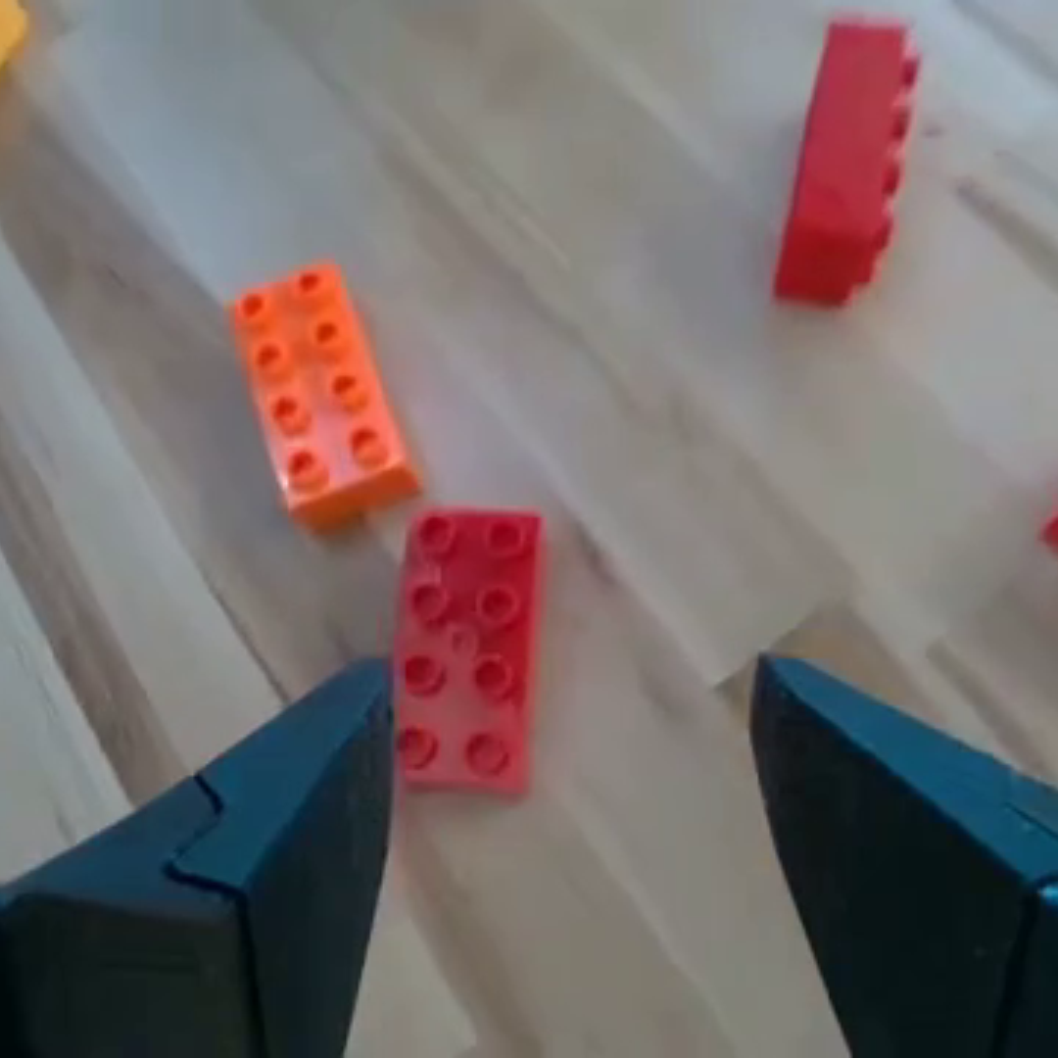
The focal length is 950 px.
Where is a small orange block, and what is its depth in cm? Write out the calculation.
Location: (318, 395)
Opposite edges: (273, 282), (362, 513)
Span in the image = sqrt((362 - 273)^2 + (513 - 282)^2) = 248 px
Real span: about 6.6 cm
Distance = focal length * real span / span in the image = 950 * 6.6 / 248 = 25.3 cm
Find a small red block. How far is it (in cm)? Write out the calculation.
Location: (468, 648)
Opposite edges: (456, 785), (478, 510)
Span in the image = sqrt((478 - 456)^2 + (785 - 510)^2) = 276 px
Real span: about 6.3 cm
Distance = focal length * real span / span in the image = 950 * 6.3 / 276 = 21.7 cm
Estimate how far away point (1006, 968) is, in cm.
6.3
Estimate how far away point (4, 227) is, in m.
0.30
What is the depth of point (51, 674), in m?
0.25
